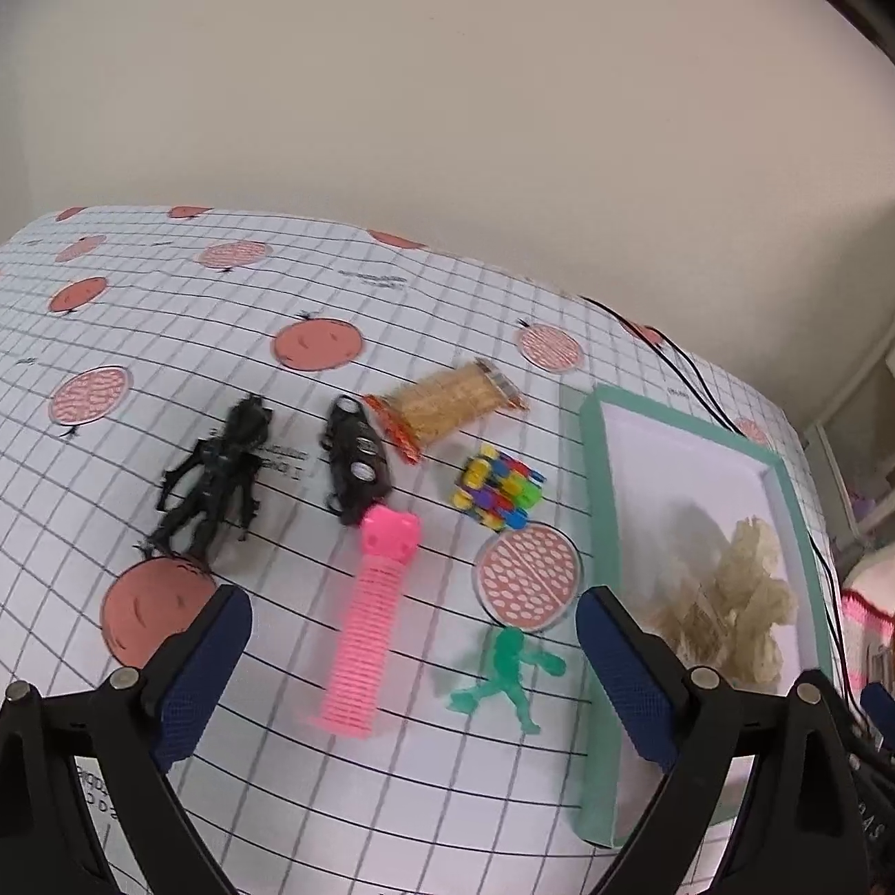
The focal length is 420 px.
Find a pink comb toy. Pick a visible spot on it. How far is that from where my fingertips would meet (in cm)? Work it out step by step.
Where the fingertips would meet: at (410, 583), depth ~ 13.1 cm
Pink comb toy: at (368, 623), depth ~ 17.1 cm
Forward = object depth - fingertip depth = 17.1 - 13.1 = 4.0 cm
Right of the fingertips ~ -1.8 cm
Down from the fingertips ~ 2.9 cm
Total distance = sqrt(forward**2 + right**2 + down**2) = sqrt(4.0**2 + (-1.8)**2 + 2.9**2) = 5.3 cm
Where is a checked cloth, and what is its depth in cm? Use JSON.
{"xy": [68, 385], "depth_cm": 24.3}
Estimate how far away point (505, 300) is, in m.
0.381
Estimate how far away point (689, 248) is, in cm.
35.7
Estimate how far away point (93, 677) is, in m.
0.148
